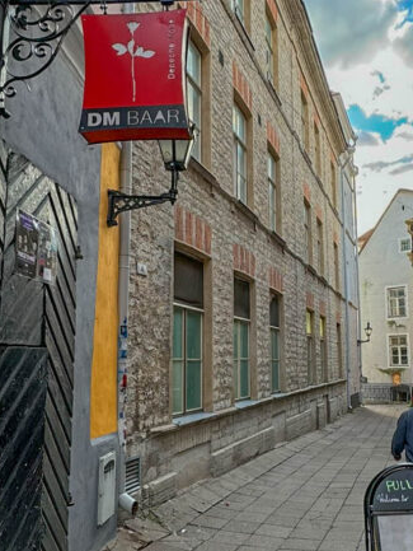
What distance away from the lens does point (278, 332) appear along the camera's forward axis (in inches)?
506

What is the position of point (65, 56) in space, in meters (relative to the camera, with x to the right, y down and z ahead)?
(-1.14, -1.79, 4.96)

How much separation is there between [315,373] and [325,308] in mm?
2692

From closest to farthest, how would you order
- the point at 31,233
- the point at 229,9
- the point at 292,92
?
1. the point at 31,233
2. the point at 229,9
3. the point at 292,92

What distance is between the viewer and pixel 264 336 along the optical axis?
11.5 m

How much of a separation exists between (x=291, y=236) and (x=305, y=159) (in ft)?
11.2

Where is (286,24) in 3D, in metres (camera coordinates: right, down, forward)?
(2.10, -6.37, 15.00)

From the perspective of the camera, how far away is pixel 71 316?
185 inches

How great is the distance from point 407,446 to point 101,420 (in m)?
2.78

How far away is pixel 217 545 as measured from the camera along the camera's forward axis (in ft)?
18.4

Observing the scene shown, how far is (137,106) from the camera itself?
4.36 m

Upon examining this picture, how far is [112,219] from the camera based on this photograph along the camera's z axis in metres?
5.67

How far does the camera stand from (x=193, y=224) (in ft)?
25.8

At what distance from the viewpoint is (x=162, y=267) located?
6.89 m

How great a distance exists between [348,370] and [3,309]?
21.2 metres

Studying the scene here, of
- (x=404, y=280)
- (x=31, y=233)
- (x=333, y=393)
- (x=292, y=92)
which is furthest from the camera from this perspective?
(x=404, y=280)

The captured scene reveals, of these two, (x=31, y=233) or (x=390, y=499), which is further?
(x=31, y=233)

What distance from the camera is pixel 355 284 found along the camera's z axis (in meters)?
27.2

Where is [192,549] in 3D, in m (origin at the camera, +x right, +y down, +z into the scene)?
(-0.12, 2.61, 5.50)

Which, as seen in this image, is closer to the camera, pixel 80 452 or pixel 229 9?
pixel 80 452

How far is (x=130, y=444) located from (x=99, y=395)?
928 millimetres

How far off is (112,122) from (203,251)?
3.88m

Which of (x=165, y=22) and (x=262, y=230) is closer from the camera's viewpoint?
(x=165, y=22)
